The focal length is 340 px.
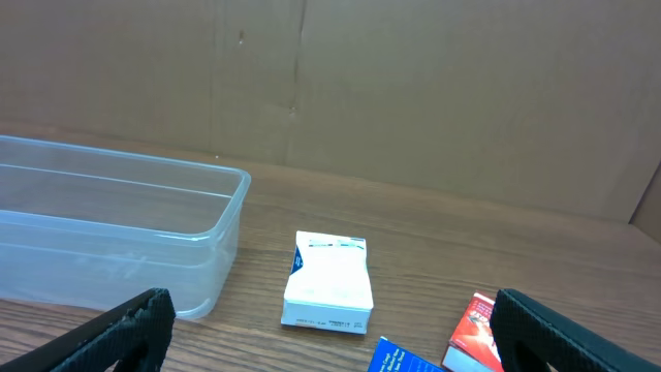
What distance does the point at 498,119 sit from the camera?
593 millimetres

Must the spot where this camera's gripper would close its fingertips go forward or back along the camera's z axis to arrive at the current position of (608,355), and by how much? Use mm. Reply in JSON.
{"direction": "back", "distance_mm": 36}

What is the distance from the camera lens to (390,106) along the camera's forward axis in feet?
1.96

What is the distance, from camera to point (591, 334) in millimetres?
66

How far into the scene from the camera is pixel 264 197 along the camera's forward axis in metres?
0.52

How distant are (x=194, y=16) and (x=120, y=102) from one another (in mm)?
222

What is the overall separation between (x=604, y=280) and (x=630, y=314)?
63 mm

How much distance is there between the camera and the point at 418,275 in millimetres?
402

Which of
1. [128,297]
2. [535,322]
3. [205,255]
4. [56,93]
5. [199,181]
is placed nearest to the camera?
[535,322]

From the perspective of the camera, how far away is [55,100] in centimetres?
63.5

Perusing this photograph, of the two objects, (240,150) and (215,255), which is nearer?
(215,255)

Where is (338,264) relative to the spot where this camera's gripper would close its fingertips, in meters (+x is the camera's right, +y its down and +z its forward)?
(0.011, 0.045, 0.243)

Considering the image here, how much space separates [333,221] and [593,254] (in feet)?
1.31

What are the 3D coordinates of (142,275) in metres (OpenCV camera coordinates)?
(-0.148, 0.072, 0.265)

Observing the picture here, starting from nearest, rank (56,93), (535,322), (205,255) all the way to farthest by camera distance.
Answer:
(535,322) → (205,255) → (56,93)

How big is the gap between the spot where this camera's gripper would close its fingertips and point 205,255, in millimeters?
191

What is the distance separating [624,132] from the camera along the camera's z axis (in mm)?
586

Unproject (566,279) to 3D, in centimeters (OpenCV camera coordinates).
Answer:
(31.4, 12.4, 43.5)

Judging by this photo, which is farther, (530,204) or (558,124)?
(530,204)

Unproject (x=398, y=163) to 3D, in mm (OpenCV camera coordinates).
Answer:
(134, -40, 637)

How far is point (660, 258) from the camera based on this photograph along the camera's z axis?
1.694ft

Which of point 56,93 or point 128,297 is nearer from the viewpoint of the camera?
point 128,297

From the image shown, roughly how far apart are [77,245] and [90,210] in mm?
173

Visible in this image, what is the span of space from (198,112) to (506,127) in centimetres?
56.3

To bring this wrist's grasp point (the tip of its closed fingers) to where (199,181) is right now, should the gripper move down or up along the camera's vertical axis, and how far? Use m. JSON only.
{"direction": "up", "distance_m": 0.038}

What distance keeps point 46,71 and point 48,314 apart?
537mm

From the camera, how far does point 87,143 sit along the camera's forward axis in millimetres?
613
